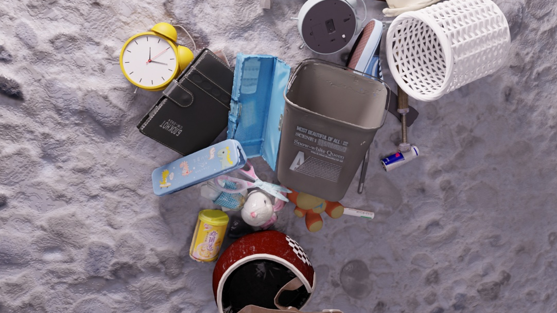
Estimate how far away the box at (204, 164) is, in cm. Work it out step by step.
Opposite edges: (152, 184), (244, 150)
Real size ≈ 20.2 cm
Size in pixels = sqrt((244 - 152)^2 + (184 - 150)^2) = 98 px
Focal length ≈ 470 px
Distance = focal length * real size / size in pixels = 470 * 20.2 / 98 = 96.9 cm
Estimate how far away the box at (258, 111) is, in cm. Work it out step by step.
Opposite edges: (264, 55), (248, 158)
Real size ≈ 21.5 cm
Size in pixels = sqrt((264 - 248)^2 + (158 - 55)^2) = 104 px
Distance = focal length * real size / size in pixels = 470 * 21.5 / 104 = 97.2 cm
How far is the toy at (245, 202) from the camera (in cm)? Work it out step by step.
Opposite edges: (206, 182), (276, 220)
Real size ≈ 17.6 cm
Size in pixels = sqrt((276 - 206)^2 + (220 - 182)^2) = 80 px
Distance = focal length * real size / size in pixels = 470 * 17.6 / 80 = 103.4 cm
